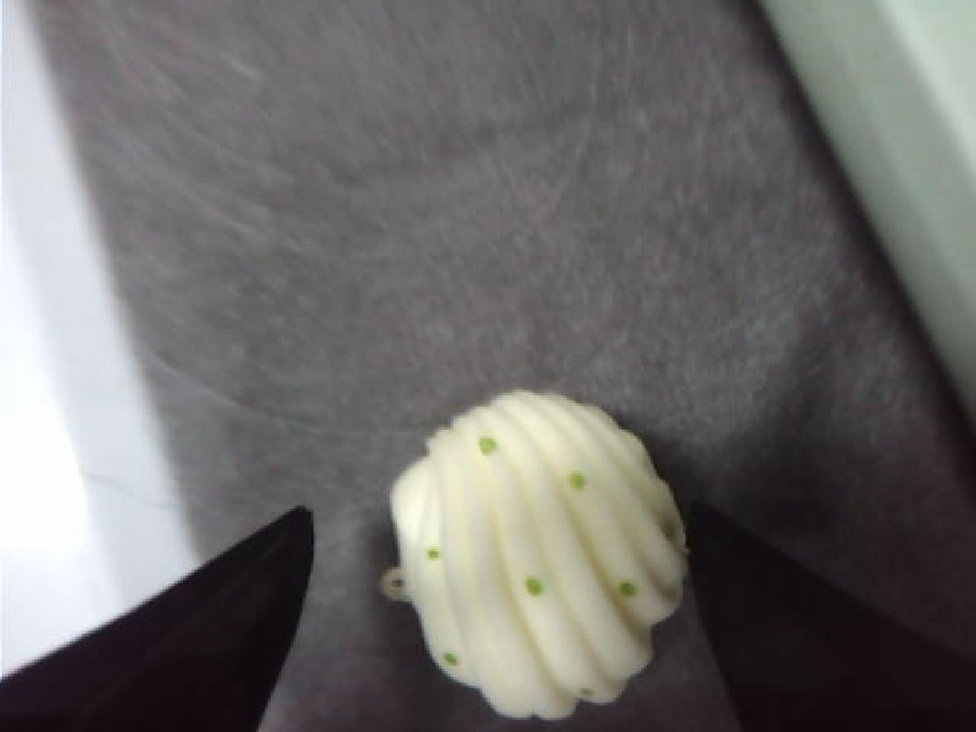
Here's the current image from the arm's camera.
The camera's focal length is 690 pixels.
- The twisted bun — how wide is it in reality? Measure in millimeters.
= 49
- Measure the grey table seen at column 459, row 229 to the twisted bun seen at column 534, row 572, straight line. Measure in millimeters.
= 81
